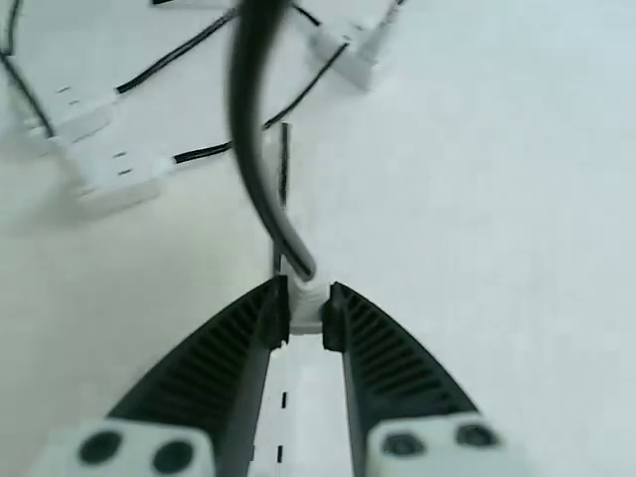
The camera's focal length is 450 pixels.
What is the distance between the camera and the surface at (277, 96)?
308mm.

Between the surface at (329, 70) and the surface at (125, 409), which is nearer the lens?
The surface at (125, 409).

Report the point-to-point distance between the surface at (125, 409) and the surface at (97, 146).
241mm.

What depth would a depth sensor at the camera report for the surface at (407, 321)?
247mm.

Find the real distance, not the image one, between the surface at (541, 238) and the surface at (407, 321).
101mm.

